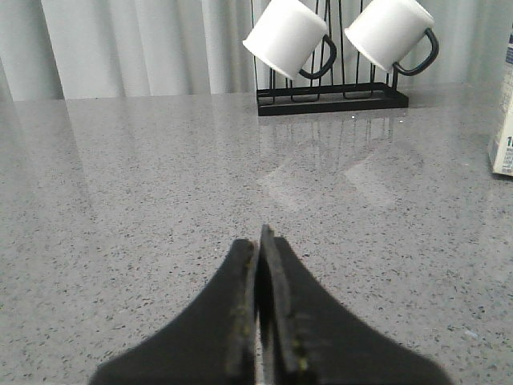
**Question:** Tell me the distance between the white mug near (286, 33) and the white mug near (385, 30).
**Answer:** 0.132 m

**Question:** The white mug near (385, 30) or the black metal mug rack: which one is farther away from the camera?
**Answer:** the black metal mug rack

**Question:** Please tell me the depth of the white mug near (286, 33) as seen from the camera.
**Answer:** 0.518 m

